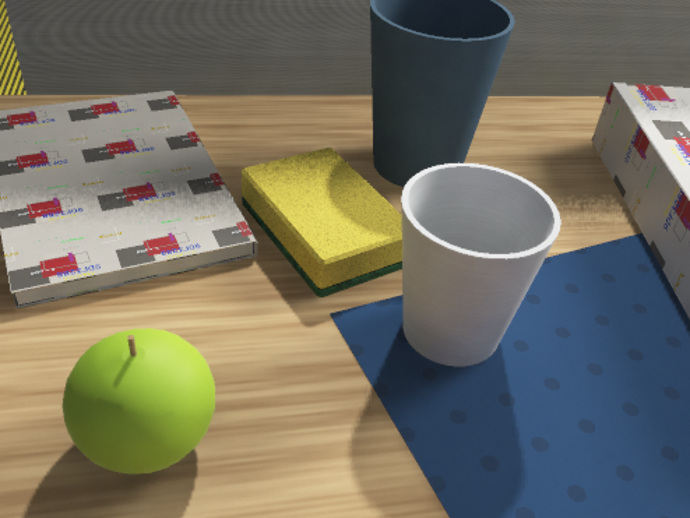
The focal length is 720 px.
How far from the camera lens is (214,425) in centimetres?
33.6

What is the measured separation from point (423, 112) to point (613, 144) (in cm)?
17.0

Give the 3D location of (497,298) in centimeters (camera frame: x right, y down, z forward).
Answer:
(7.2, 1.8, 33.3)

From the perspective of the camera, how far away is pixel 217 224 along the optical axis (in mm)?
432

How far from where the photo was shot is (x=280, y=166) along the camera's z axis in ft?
1.50

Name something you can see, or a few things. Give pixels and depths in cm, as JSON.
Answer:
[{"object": "cup", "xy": [467, 284], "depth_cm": 32.5}, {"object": "book", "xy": [106, 196], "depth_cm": 44.5}, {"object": "sponge", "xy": [324, 219], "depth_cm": 41.8}]

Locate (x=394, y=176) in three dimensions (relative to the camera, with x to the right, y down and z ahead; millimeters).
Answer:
(35, -57, 497)

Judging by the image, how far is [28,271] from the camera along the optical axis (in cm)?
38.9

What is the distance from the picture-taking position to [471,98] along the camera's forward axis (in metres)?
0.45

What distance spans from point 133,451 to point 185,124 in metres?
0.29

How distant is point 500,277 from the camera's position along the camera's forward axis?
32.1cm

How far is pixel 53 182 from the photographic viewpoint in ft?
1.48

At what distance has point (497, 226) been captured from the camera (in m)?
0.38
